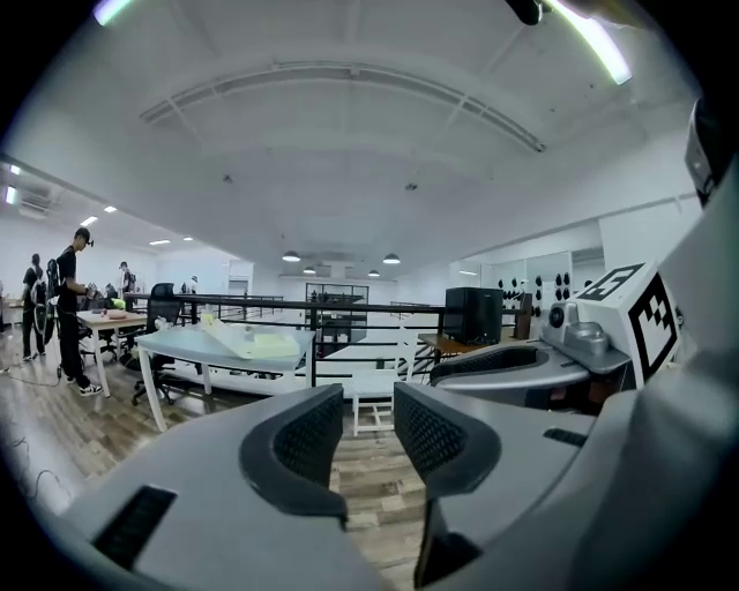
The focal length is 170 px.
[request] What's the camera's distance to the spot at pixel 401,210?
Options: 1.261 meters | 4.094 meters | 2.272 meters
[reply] 4.094 meters
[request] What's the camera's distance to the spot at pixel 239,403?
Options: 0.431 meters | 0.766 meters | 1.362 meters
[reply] 1.362 meters
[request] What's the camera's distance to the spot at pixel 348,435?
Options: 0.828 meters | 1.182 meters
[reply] 1.182 meters
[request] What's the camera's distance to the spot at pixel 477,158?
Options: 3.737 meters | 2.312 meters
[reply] 2.312 meters
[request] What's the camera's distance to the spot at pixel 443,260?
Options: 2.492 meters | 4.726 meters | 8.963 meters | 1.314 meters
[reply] 4.726 meters
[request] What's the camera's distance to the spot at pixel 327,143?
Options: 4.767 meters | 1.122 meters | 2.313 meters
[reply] 2.313 meters
